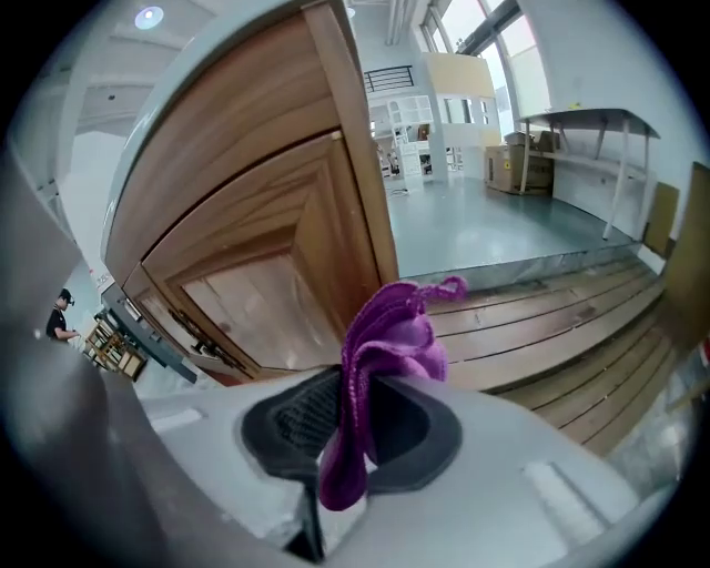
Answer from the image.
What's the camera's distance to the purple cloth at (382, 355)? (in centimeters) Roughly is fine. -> 9cm
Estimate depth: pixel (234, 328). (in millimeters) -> 183mm
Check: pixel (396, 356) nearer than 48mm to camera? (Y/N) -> N
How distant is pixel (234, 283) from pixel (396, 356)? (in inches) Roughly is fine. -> 6in
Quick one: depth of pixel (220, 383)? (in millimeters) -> 428mm
